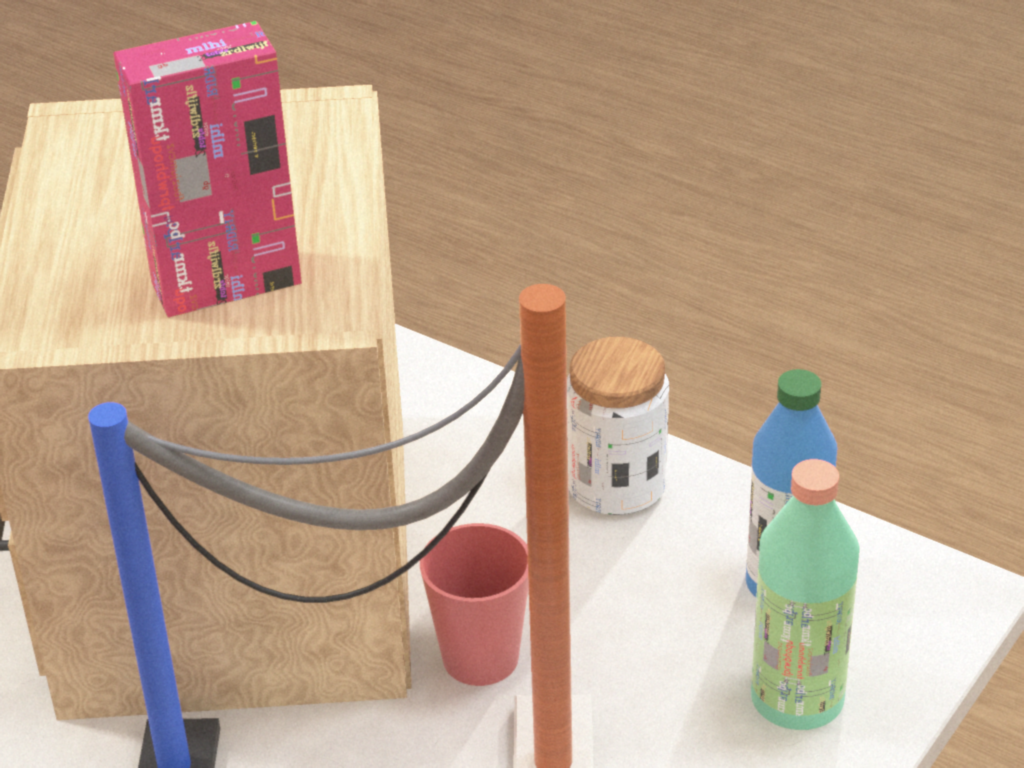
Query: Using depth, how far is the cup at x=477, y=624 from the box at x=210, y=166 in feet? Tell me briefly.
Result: Best guess: 1.3 feet.
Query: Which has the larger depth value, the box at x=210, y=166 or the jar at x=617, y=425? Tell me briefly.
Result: The more distant is the jar.
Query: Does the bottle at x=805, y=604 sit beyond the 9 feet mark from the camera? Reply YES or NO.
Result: NO.
